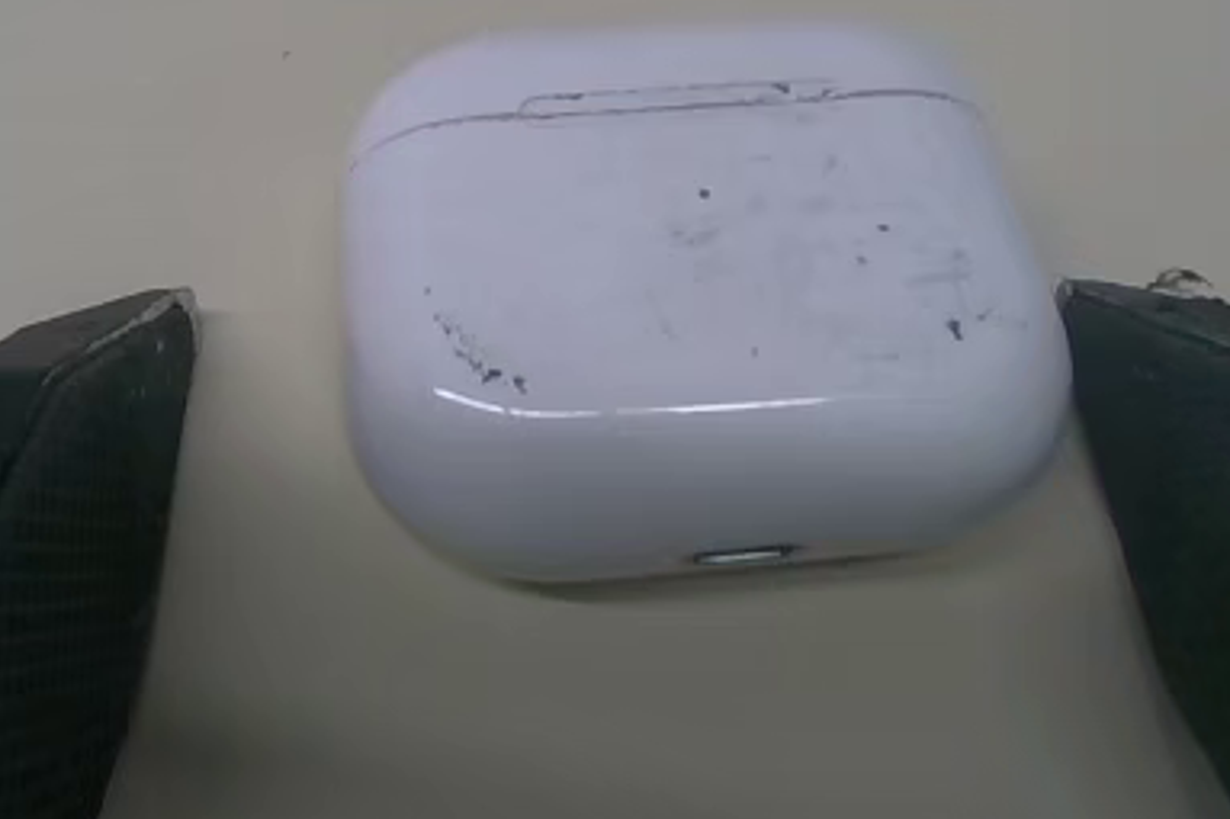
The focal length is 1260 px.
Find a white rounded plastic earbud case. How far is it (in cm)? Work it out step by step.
Pixel: (701, 309)
Endpoints: (346, 325), (1041, 275)
Span in the image = √((1041 − 346)² + (325 − 275)²) = 697 px
True span ≈ 5.0 cm
Distance from the camera = focal length × true span ÷ span in the image = 1260 × 5.0 ÷ 697 = 9.0 cm
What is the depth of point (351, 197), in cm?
9.5
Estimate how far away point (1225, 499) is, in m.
0.075
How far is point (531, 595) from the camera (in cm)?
9.6
